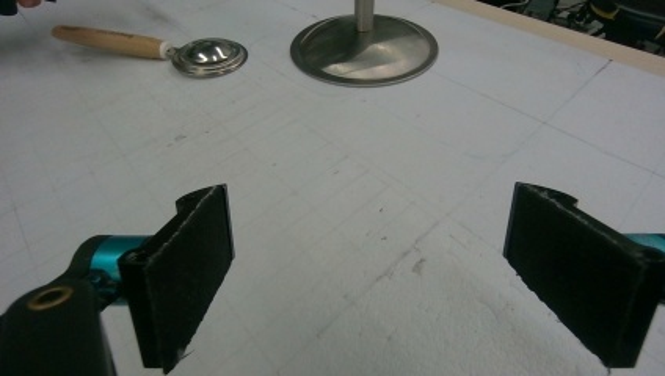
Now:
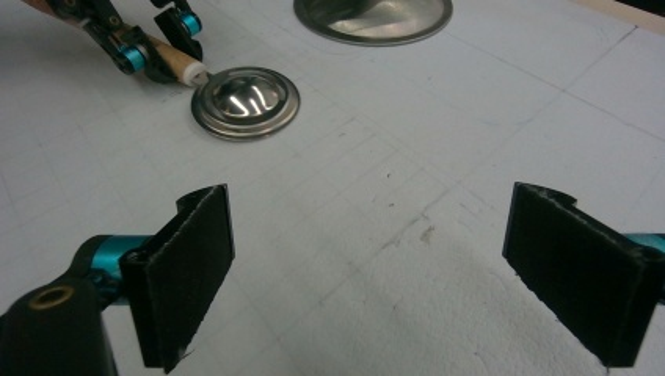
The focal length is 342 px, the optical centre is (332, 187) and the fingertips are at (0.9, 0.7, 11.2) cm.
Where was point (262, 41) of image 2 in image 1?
[261, 86]
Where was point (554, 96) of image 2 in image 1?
[536, 128]
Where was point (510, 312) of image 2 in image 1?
[500, 340]
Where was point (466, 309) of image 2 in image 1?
[458, 338]
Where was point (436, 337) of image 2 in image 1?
[430, 367]
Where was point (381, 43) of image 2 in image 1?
[372, 83]
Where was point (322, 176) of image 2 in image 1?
[318, 212]
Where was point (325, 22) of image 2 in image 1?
[319, 66]
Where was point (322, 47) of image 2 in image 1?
[316, 90]
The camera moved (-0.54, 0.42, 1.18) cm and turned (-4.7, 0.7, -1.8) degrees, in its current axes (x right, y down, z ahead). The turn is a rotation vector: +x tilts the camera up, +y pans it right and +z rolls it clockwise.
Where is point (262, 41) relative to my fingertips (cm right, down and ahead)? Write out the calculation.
Match in image 1: (261, 86)
Lens distortion: small
Corrected for the turn = (261, 86) rotated by (4.7, -0.7, 1.8) degrees = (258, 52)
Shift in y = 52 - 41 = 11 px
Pixels from centre = 52 - 187 = -135 px
Depth = (focal length × move down - pixels from centre × move ahead) / shift = (342 × 0.42 - (-135) × 1.18) / 11 = (143.64 - (-159.3)) / 11 = 302.94 / 11 = 27.5 cm
Right of the camera = (x - centre x) × depth / focal length = (262 - 332) × 27.5 / 342 = -5.6 cm
Down from the camera = (y - centre y) × depth / focal length = (41 - 187) × 27.5 / 342 = -11.7 cm
From the fingertips = (right, down, depth) - fingertips = (-5.6, -11.7, 27.5) - (0.9, 0.7, 11.2) = (-6.5, -12.4, 16.3) cm
Between the fingers? no
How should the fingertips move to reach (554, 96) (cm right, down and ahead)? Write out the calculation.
Match in image 1: (536, 128)
Lens distortion: small
Corrected for the turn = (536, 128) rotated by (4.7, -0.7, 1.8) degrees = (536, 106)
Shift in x = 536 - 554 = -18 px
Pixels from centre = 536 - 332 = 204 px
Depth = (focal length × move right - pixels from centre × move ahead) / shift = (342 × (-0.54) - 204 × 1.18) / (-18) = (-184.68 - 240.72) / (-18) = -425.4 / (-18) = 23.6 cm
Right of the camera ≈ 15.5 cm
Down from the camera ≈ -6.4 cm
From the fingertips = (right, down, depth) - fingertips = (15.5, -6.4, 23.6) - (0.9, 0.7, 11.2) = (14.6, -7.1, 12.4) cm
Between the fingers? no
